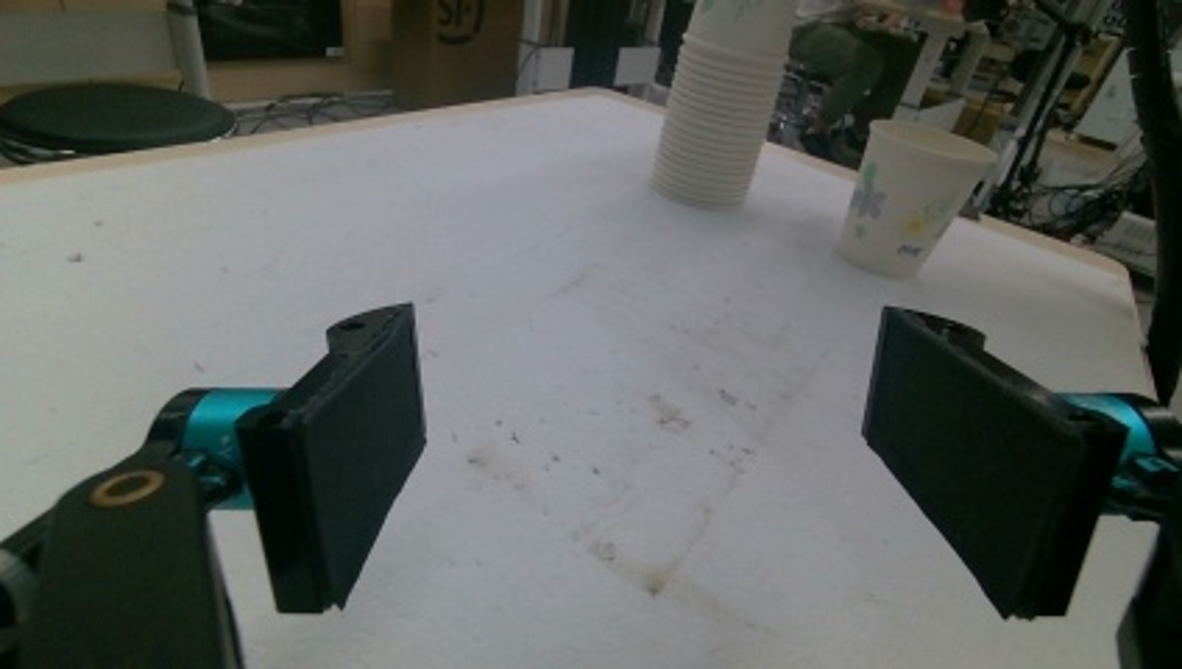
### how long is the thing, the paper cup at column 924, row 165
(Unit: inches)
Around 3.7 inches

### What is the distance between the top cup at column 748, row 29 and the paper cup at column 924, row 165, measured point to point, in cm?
Around 13.3 centimeters

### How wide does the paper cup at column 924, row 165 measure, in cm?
Around 5.8 centimeters

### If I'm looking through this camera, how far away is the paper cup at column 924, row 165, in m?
Around 0.336 meters

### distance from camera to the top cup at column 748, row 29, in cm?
Around 36.8 centimeters

